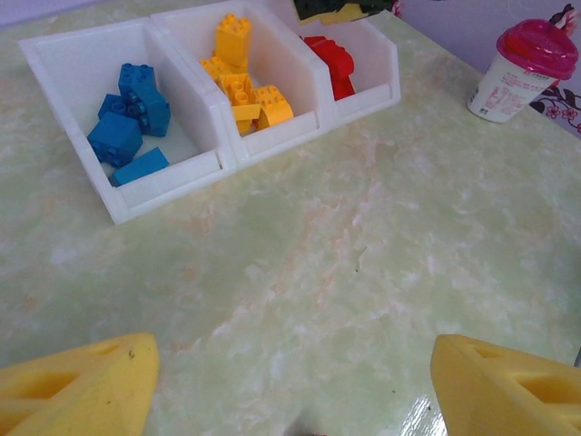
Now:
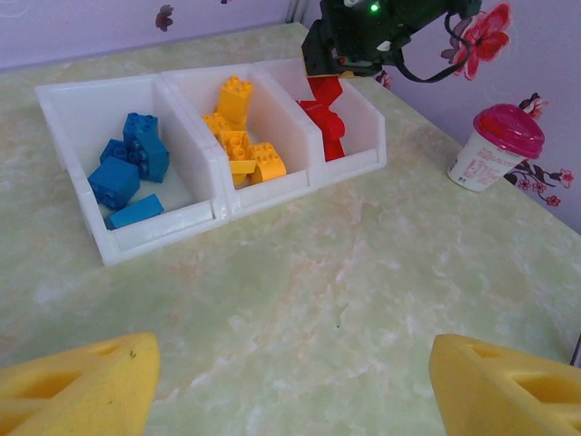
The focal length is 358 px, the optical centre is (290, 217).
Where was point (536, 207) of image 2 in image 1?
[566, 135]
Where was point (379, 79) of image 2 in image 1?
[389, 8]
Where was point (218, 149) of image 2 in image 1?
[218, 94]
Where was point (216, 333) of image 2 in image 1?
[233, 284]
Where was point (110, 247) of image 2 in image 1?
[117, 205]
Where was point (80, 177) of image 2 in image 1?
[76, 134]
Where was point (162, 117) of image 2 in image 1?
[157, 66]
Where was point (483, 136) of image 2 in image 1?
[507, 59]
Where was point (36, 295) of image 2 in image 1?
[52, 257]
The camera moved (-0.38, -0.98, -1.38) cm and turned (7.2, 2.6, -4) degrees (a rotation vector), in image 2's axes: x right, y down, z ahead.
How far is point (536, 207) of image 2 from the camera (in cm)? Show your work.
Same point in image 1: (566, 135)
Lens distortion: small
With the camera's turn undone = (566, 135) rotated by (-7.2, -2.6, 4) degrees = (540, 201)
Parallax in y = 201 - 207 = -6 px, too small to triangulate
Depth: about 57.4 cm
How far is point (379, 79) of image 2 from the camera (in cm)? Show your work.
Same point in image 1: (389, 8)
Lens distortion: small
With the camera's turn undone = (389, 8) rotated by (-7.2, -2.6, 4) degrees = (378, 73)
Parallax in y = 73 - 79 = -6 px, too small to triangulate
Depth: about 73.1 cm
